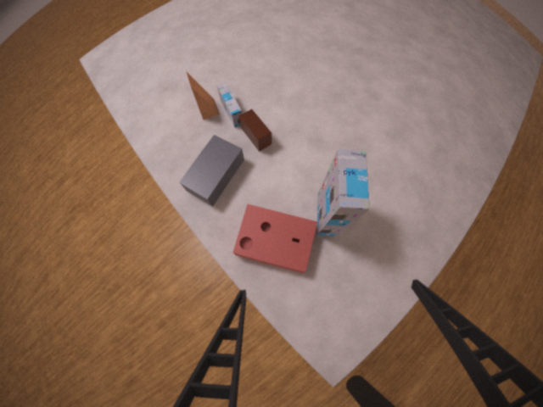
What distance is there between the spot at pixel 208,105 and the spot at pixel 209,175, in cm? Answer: 16.0
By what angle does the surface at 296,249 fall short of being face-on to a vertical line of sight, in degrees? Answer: 0
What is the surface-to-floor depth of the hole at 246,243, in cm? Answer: 1.2
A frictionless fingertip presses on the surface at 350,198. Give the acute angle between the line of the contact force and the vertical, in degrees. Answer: 0
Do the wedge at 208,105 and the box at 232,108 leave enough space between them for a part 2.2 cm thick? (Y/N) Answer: N.
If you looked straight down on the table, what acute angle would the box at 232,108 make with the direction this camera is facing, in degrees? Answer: 26
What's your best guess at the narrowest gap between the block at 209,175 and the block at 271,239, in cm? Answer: 6.0
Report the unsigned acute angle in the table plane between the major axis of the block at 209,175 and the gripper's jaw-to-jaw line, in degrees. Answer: 59
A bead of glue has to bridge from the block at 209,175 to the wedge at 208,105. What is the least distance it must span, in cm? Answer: 7.7
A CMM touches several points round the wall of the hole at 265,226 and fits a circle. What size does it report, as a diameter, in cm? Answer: 1.7
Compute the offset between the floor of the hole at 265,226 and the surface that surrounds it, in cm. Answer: 1.6
